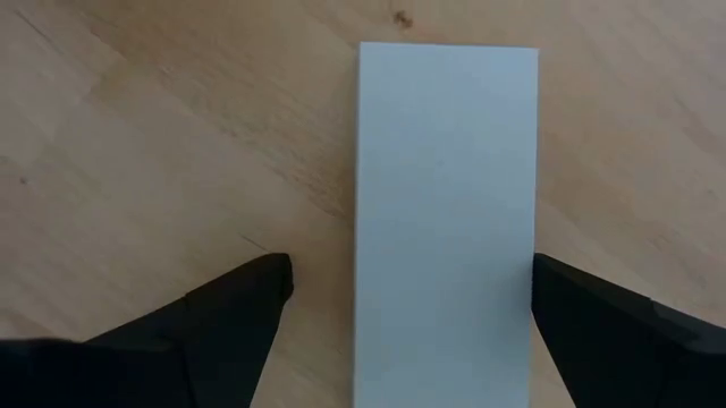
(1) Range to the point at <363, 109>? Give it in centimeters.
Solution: 9.8 cm.
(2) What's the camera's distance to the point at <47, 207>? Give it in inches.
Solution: 4.0 in.
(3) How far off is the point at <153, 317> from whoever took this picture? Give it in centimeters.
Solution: 6.6 cm.
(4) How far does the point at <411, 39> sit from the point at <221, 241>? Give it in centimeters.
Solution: 8.1 cm.
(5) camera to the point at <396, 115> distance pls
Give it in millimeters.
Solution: 99 mm.
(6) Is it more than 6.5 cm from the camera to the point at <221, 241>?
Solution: Yes.
